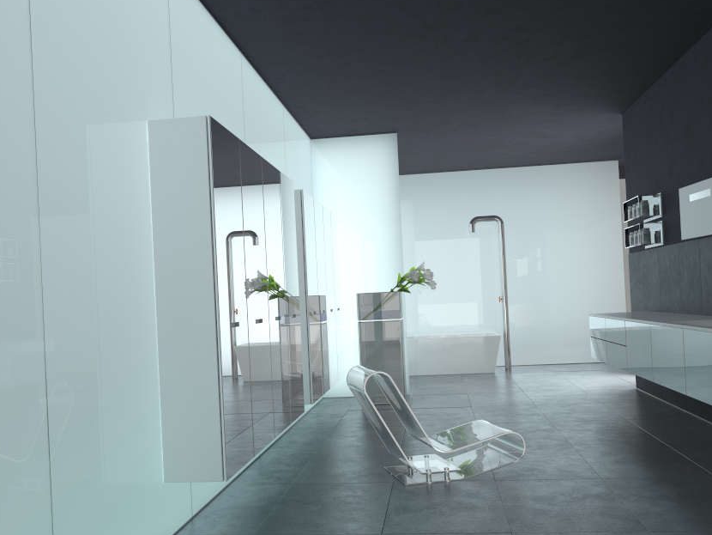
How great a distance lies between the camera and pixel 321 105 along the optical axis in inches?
366

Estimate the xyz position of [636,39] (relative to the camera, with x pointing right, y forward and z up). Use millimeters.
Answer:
(2704, 7497, 2194)

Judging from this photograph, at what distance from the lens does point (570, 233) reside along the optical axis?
14.5 metres

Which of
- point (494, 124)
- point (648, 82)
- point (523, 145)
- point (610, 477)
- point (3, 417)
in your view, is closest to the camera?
point (3, 417)

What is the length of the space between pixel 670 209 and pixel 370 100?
12.1 feet

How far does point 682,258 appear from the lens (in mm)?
8315

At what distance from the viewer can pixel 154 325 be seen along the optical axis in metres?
4.58

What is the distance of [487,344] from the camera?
13390 millimetres

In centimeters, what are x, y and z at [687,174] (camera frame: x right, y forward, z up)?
(348, 811, 97)

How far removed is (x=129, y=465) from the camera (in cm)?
408

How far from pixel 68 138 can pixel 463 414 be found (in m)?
6.41

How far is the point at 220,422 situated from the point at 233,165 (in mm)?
1717

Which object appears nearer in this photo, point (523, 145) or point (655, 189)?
point (655, 189)

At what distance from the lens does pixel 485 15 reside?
21.7 feet

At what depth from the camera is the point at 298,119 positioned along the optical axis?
9.98 m

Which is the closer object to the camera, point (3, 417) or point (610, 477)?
point (3, 417)

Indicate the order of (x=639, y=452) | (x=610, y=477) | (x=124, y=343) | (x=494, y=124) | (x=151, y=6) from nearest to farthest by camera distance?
1. (x=124, y=343)
2. (x=151, y=6)
3. (x=610, y=477)
4. (x=639, y=452)
5. (x=494, y=124)

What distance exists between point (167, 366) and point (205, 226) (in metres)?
0.88

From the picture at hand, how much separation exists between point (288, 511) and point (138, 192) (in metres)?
2.34

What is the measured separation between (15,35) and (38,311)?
1.17 meters

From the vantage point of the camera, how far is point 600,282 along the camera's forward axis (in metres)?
14.4

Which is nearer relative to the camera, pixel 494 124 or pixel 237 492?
pixel 237 492

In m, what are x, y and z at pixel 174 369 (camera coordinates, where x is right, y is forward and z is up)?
(-1.10, 4.59, -0.62)
